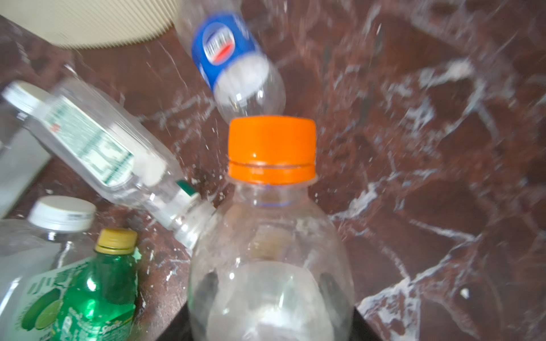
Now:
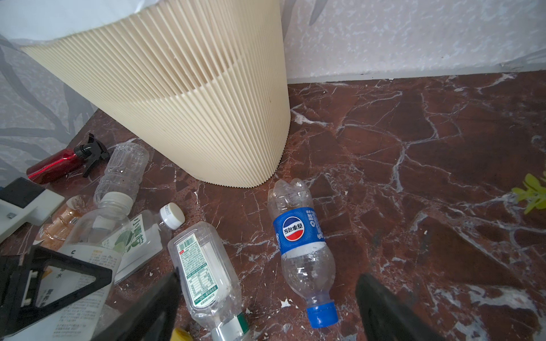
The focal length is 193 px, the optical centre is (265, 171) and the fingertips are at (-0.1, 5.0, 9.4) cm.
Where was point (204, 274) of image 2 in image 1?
[105, 145]
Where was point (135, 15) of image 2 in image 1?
out of view
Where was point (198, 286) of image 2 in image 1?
[101, 162]
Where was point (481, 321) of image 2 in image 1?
[429, 99]
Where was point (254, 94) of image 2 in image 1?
out of view
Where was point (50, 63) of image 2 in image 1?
out of view
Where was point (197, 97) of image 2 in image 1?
out of view
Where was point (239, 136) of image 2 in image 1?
out of view
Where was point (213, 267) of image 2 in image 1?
[116, 132]
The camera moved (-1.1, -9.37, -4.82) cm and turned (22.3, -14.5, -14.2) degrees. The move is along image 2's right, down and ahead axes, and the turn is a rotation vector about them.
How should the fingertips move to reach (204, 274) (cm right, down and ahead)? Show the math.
In image 1: (105, 145)
Lens distortion: small, but non-square pixels can throw off triangulation
Depth by eye ≈ 22.6 cm
Right of the camera ≈ -7.2 cm
Down from the camera ≈ 11.3 cm
Offset = (right, down, depth) - fingertips = (-7.2, 11.3, 22.6) - (-0.1, 5.0, 9.4) = (-7.1, 6.3, 13.2) cm
Is that point where the fingertips would close? no
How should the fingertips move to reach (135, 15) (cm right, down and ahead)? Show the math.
In image 1: out of view, so can't triangulate
Depth by eye ≈ 11.6 cm
Right of the camera ≈ -7.9 cm
Down from the camera ≈ -8.9 cm
Offset = (right, down, depth) - fingertips = (-7.9, -8.9, 11.6) - (-0.1, 5.0, 9.4) = (-7.8, -13.9, 2.2) cm
Is that point where the fingertips would close? no
